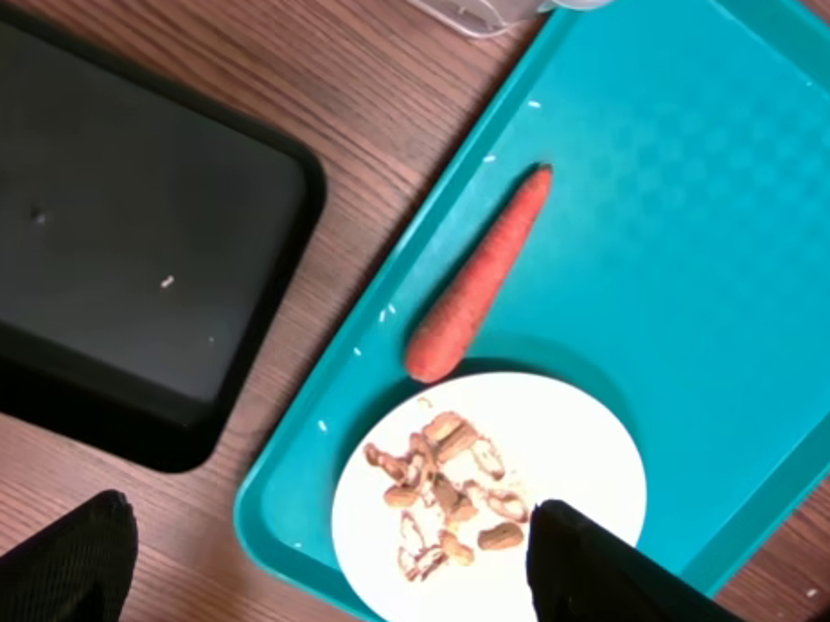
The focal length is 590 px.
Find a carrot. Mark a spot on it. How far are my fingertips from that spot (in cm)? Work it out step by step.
Where the fingertips would meet: at (328, 522), depth: about 9.5 cm
Carrot: at (446, 333), depth: about 30.9 cm
Forward = object depth - fingertip depth = 30.9 - 9.5 = 21.4 cm
Right of the fingertips: about 6.0 cm
Down from the fingertips: about -2.5 cm
Distance = sqrt(forward^2 + right^2 + down^2) = sqrt(21.4^2 + 6.0^2 + (-2.5)^2) = 22.4 cm
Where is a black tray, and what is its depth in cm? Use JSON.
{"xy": [38, 222], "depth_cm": 30.8}
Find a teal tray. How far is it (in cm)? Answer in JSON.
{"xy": [705, 293], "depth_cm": 33.2}
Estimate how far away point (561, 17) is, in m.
0.279
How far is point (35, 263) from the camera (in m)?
0.314
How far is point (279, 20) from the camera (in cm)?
28.8
